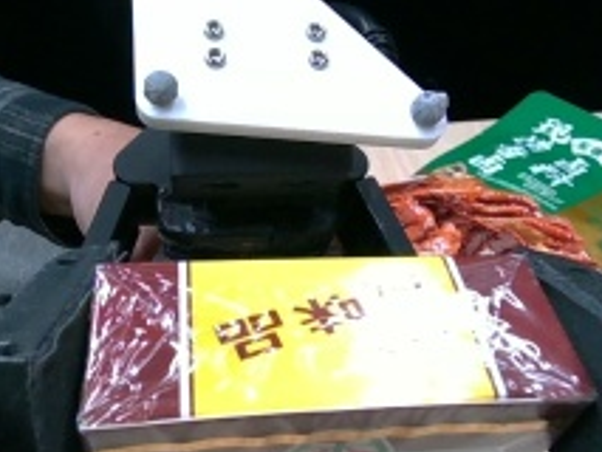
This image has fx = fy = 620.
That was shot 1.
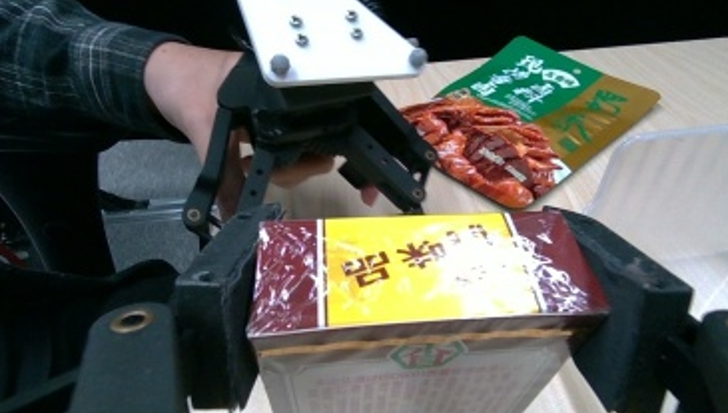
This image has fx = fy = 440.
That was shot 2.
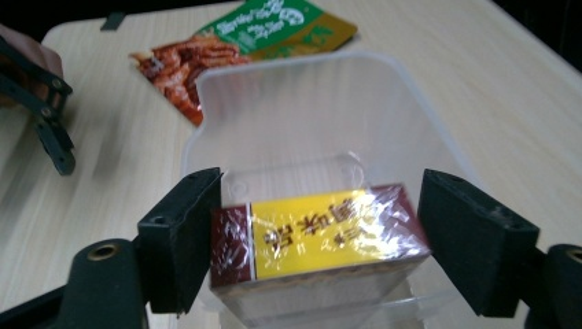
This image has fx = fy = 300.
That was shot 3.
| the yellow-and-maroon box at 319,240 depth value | 7.0 centimeters. |
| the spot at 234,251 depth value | 7.0 centimeters. |
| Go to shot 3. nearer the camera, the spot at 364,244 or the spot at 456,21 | The spot at 364,244. |
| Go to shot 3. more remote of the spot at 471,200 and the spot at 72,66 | The spot at 72,66. |
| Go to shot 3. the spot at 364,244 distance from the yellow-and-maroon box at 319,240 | 1.1 centimeters. |
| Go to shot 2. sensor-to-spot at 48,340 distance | 31.5 centimeters. |
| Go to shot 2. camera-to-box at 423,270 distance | 7.6 centimeters. |
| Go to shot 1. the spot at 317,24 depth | 13.5 centimeters. |
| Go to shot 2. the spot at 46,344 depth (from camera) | 31.4 centimeters. |
